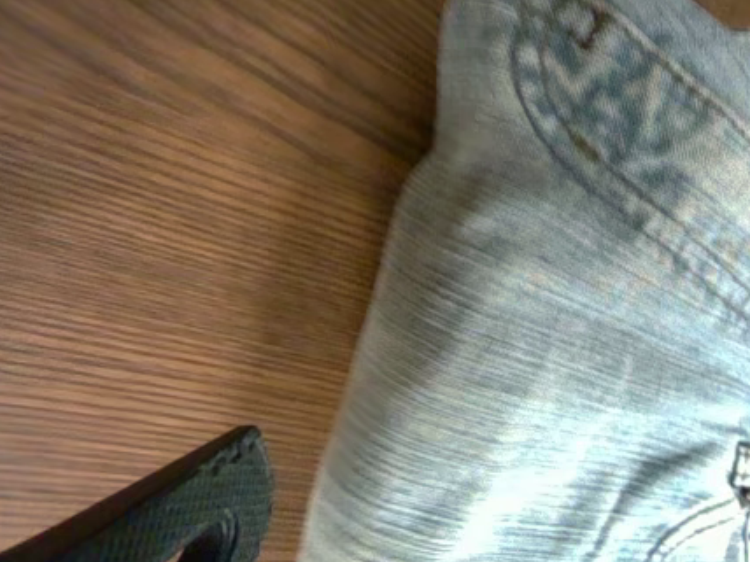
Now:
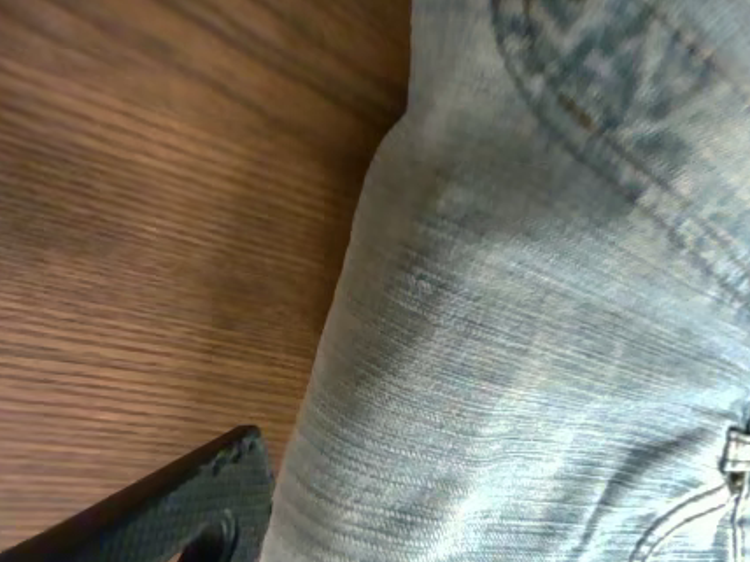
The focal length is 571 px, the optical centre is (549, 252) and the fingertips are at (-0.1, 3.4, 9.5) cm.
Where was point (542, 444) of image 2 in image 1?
[557, 453]
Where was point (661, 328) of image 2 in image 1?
[669, 345]
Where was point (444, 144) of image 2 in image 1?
[466, 177]
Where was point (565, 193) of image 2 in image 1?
[576, 221]
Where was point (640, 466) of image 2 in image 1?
[651, 477]
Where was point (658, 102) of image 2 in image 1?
[660, 138]
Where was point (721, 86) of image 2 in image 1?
[719, 122]
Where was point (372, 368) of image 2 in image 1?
[401, 379]
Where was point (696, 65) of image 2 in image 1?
[696, 104]
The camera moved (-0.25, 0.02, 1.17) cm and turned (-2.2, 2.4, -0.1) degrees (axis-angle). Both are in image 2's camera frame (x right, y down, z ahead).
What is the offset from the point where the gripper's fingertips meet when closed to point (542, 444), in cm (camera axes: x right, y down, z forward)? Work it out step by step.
In image 1: (557, 453)
Lens distortion: small
Corrected for the turn = (557, 453) rotated by (2.2, -2.4, 0.1) degrees = (533, 429)
Disparity in y = 429 - 444 = -15 px
Pixels from centre = 429 - 252 = 177 px
Depth = (focal length * move down - pixels from centre * move ahead) / disparity = (571 * 0.02 - 177 * 1.17) / (-15) = (11.42 - 207.09) / (-15) = -195.67 / (-15) = 13.0 cm
Right of the camera = (x - centre x) * depth / focal length = (542 - 549) * 13.0 / 571 = -0.2 cm
Down from the camera = (y - centre y) * depth / focal length = (444 - 252) * 13.0 / 571 = 4.4 cm
Offset = (right, down, depth) - fingertips = (-0.2, 4.4, 13.0) - (-0.1, 3.4, 9.5) = (-0.1, 1.0, 3.5) cm
Between the fingers? no
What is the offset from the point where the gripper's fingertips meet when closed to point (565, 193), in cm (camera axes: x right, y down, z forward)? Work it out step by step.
In image 1: (576, 221)
Lens distortion: small
Corrected for the turn = (576, 221) rotated by (2.2, -2.4, 0.1) degrees = (552, 199)
Disparity in x = 552 - 565 = -13 px
Pixels from centre = 552 - 549 = 3 px
Depth = (focal length * move right - pixels from centre * move ahead) / disparity = (571 * (-0.25) - 3 * 1.17) / (-13) = (-142.75 - 3.51) / (-13) = -146.26 / (-13) = 11.3 cm
Right of the camera = (x - centre x) * depth / focal length = (565 - 549) * 11.3 / 571 = 0.3 cm
Down from the camera = (y - centre y) * depth / focal length = (193 - 252) * 11.3 / 571 = -1.2 cm
Offset = (right, down, depth) - fingertips = (0.3, -1.2, 11.3) - (-0.1, 3.4, 9.5) = (0.4, -4.6, 1.8) cm
Between the fingers? no
